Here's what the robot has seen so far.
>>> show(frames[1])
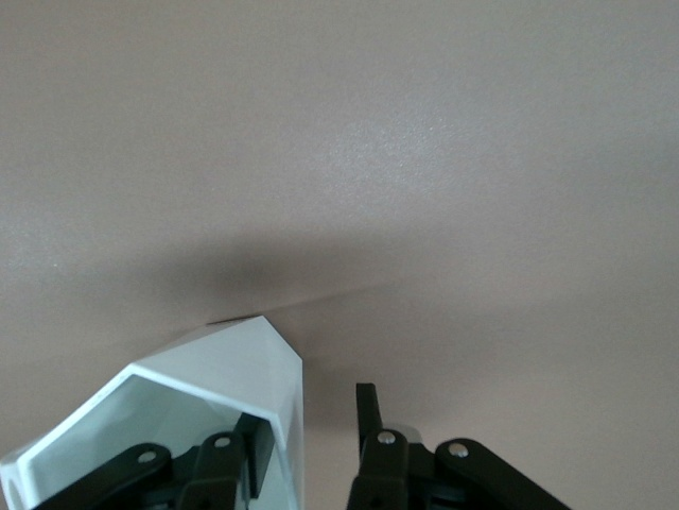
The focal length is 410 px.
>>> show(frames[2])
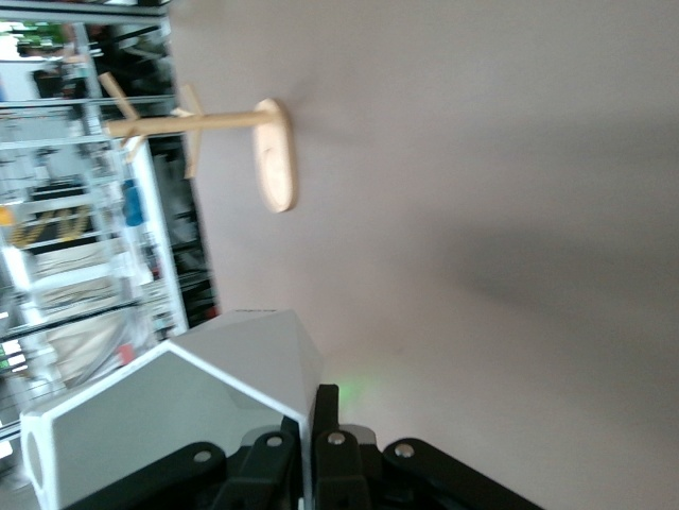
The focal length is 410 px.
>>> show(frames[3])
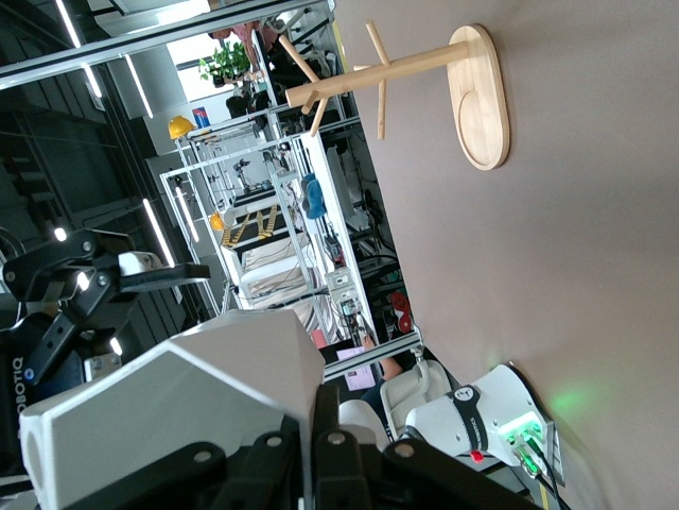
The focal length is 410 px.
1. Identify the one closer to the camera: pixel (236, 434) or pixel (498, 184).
pixel (236, 434)
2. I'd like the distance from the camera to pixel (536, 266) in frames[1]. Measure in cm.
20.7
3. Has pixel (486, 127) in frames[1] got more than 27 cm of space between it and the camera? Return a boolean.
false
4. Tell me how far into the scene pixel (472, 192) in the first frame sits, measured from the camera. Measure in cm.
20.3
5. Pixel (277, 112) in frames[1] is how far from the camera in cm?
19.9
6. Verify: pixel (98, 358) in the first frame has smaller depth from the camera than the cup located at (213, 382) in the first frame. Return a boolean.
false
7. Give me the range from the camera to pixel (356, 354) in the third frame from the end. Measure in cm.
21.2
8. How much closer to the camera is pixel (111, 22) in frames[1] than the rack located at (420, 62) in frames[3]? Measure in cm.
41.5
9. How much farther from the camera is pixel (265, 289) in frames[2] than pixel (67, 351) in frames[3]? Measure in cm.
80.7
